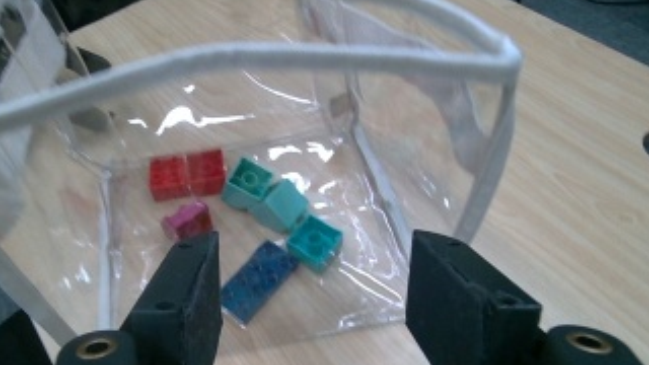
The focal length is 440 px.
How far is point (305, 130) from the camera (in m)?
0.422
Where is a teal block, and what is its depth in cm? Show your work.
Location: (280, 207)
Edges: (264, 223), (300, 190)
Apparent size = sqrt((300 - 264)^2 + (223 - 190)^2) = 49 px
True size: about 4.0 cm
Distance = focal length * true size / apparent size = 440 * 4.0 / 49 = 35.9 cm
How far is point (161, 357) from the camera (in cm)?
7.0
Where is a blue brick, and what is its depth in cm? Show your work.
Location: (268, 268)
Edges: (230, 310), (284, 250)
Apparent size = sqrt((284 - 230)^2 + (310 - 250)^2) = 81 px
True size: about 6.2 cm
Distance = focal length * true size / apparent size = 440 * 6.2 / 81 = 33.7 cm
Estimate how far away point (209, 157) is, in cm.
38.6
